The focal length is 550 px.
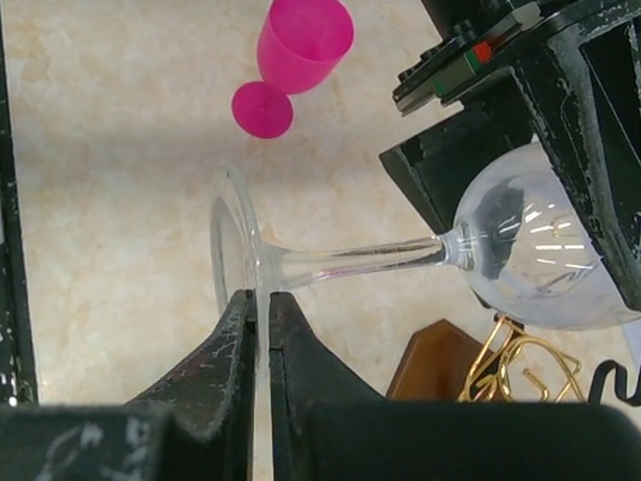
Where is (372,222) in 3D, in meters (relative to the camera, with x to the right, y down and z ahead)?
(0.059, -0.022, 0.651)

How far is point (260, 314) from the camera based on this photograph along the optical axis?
119 mm

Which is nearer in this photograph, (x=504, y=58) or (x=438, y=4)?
(x=504, y=58)

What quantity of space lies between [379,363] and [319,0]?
1.242 feet

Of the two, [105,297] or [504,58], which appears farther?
[105,297]

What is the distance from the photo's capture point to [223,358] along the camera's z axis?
91 mm

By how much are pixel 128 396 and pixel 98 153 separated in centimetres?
24.3

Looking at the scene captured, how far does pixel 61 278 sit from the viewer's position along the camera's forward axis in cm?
50.5

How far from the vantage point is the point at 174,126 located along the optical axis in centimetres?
58.6

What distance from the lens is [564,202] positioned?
17.6 centimetres

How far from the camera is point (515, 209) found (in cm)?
18.1

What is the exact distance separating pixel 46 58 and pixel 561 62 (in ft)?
1.828

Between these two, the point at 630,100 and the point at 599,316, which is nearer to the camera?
the point at 630,100

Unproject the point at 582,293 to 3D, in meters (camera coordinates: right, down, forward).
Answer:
(0.081, 0.016, 0.177)

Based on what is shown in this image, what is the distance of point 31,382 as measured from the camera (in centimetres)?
47.6

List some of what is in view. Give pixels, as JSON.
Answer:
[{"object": "clear wine glass", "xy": [525, 257]}]

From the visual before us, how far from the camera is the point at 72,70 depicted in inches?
21.90

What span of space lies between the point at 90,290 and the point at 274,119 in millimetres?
279
